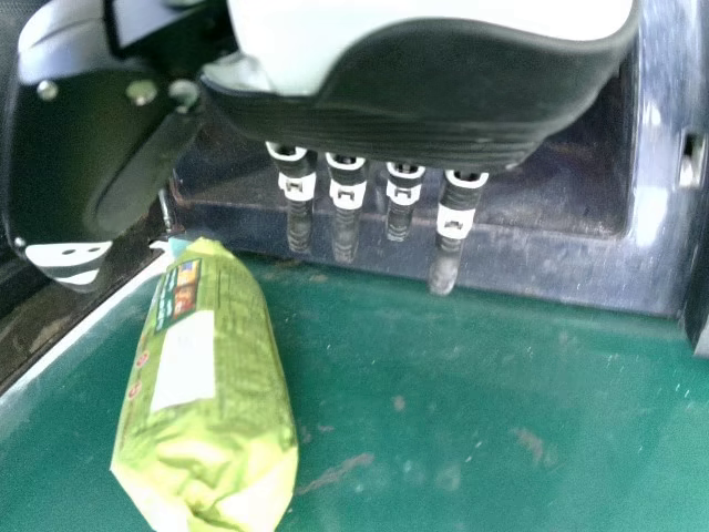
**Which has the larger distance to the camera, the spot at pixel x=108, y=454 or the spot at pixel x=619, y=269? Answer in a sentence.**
The more distant is the spot at pixel x=619, y=269.

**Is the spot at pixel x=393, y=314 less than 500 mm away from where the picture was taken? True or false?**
true

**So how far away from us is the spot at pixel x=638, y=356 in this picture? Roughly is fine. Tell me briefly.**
Maybe 176 mm.

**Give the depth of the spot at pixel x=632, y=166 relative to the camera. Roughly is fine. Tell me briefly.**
About 167 mm.

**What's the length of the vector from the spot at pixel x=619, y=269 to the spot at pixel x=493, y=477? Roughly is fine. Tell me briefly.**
Looks like 118 mm.

